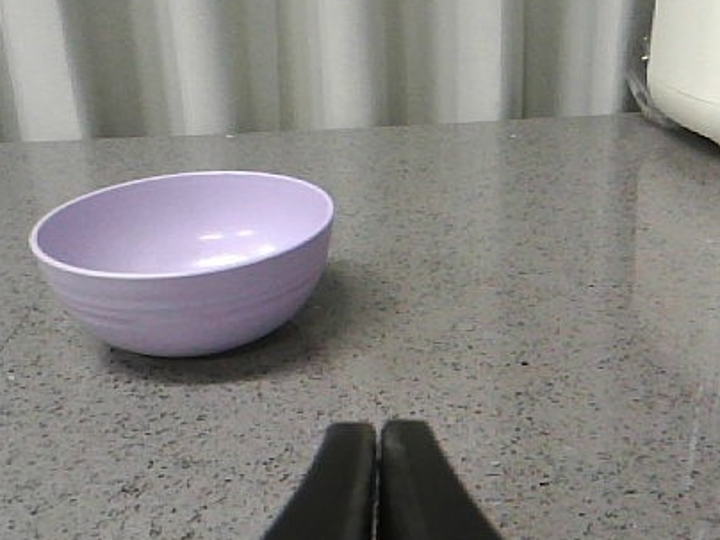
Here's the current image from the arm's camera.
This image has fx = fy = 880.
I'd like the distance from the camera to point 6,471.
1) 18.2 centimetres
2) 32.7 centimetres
2
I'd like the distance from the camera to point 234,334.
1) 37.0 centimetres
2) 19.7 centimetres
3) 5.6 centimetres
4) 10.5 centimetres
1
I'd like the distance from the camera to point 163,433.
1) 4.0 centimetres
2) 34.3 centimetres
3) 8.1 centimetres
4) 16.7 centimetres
2
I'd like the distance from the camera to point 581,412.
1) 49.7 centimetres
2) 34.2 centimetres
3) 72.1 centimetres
2
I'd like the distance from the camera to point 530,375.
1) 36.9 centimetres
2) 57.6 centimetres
1
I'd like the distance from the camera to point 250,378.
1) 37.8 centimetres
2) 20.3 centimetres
1
